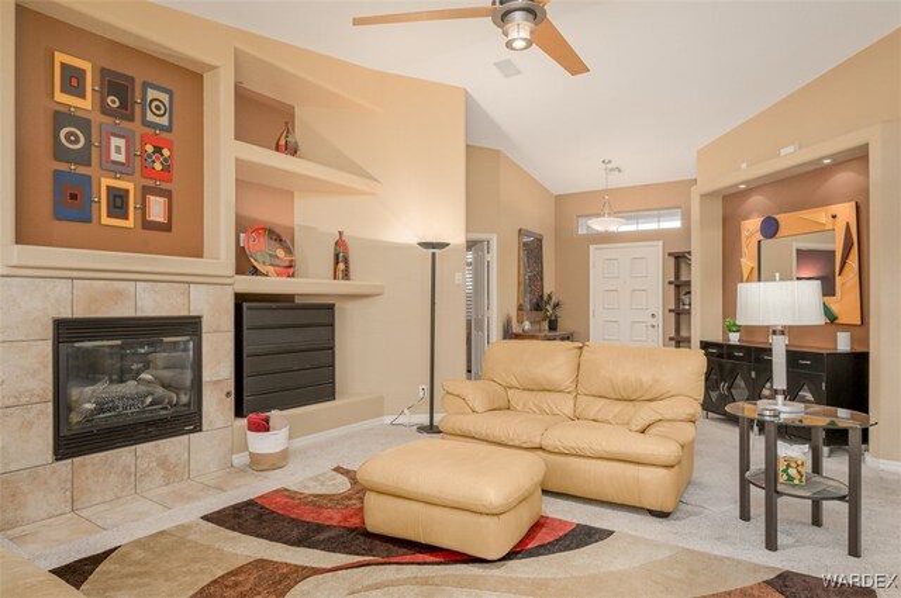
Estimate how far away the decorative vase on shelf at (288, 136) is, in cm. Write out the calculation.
Edges: (287, 121), (287, 155)
Physical span: about 29.2 cm
Span in the image = 155 - 121 = 34 px
Focal length: about 550 px
Depth = focal length * physical span / span in the image = 550 * 29.2 / 34 = 472.4 cm
